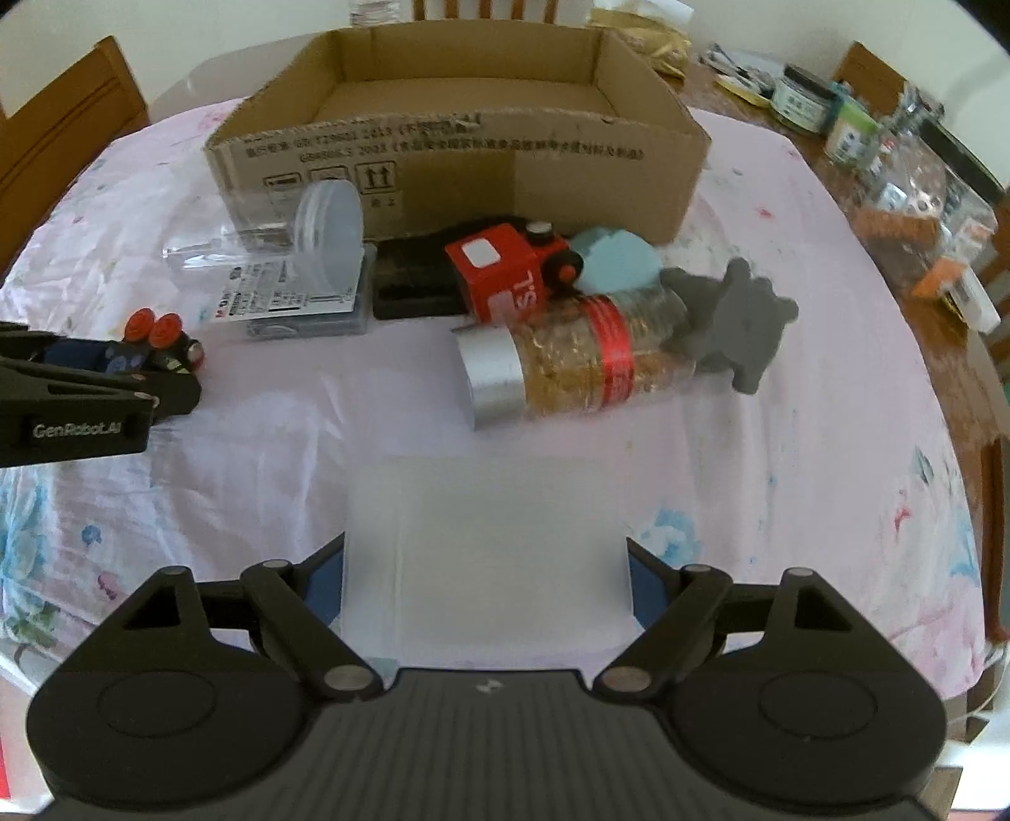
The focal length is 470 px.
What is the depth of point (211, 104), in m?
0.357
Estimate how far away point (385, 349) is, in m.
0.207
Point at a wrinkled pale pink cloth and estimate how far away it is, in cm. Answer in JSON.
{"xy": [788, 442], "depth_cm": 19.3}
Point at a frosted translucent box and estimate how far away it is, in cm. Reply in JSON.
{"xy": [486, 549], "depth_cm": 11.5}
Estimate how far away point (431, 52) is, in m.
0.310
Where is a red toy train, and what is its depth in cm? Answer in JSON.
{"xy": [505, 271], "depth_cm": 16.7}
